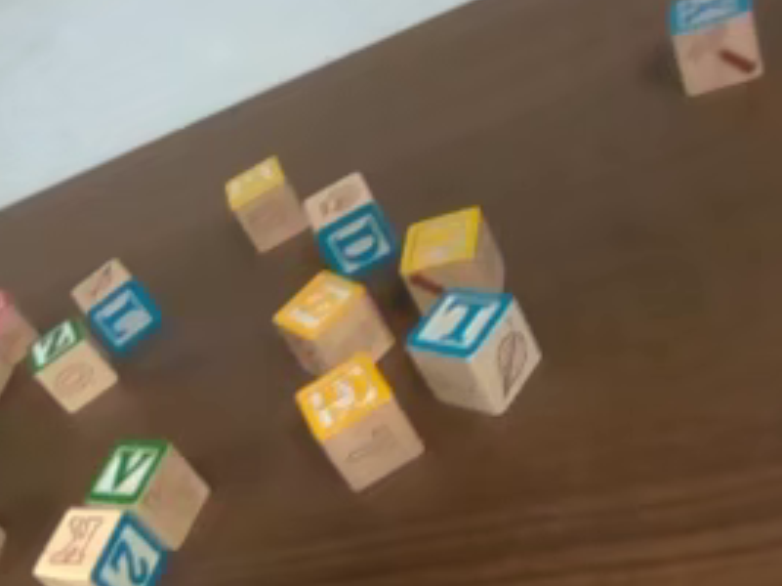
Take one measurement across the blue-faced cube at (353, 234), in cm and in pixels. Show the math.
Actual size ≈ 4.1 cm
Edge pixels: (329, 186), (370, 267)
Apparent size = √((370 − 329)² + (267 − 186)²) = 91 px
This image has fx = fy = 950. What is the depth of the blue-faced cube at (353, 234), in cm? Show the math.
Distance from the camera = focal length × actual size ÷ apparent size = 950 × 4.1 ÷ 91 = 42.8 cm
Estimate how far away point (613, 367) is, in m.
0.32
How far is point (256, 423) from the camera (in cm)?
40.0
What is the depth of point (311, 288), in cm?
38.9
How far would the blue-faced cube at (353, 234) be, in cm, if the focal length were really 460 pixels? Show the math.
Distance from the camera = focal length × actual size ÷ apparent size = 460 × 4.1 ÷ 91 = 20.7 cm
